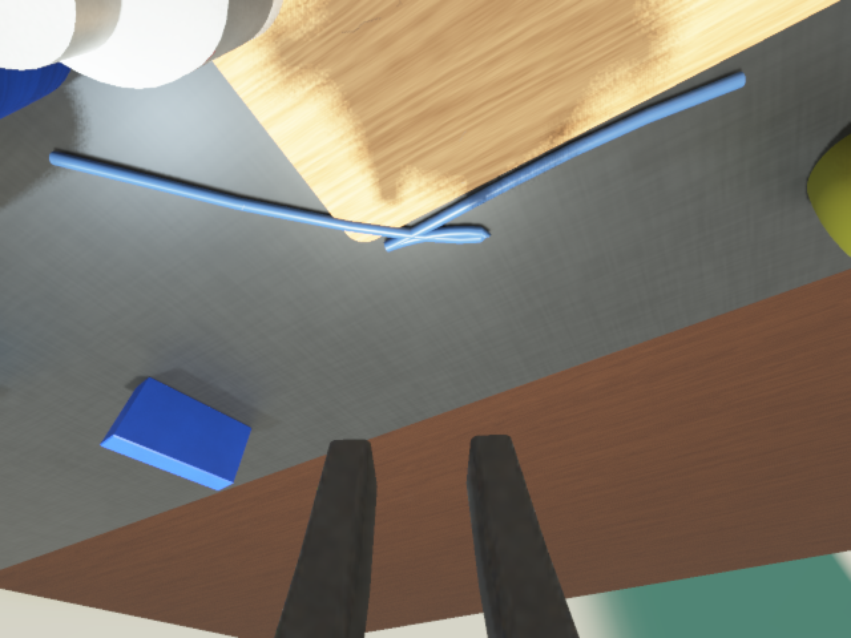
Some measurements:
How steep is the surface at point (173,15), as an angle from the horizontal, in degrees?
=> 60°
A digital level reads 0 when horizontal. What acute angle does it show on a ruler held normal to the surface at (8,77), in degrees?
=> 2°
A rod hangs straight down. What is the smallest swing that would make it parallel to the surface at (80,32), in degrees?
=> 0°
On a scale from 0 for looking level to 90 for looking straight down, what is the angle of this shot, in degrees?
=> 48°
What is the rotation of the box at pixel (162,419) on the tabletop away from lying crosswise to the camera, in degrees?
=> 52°
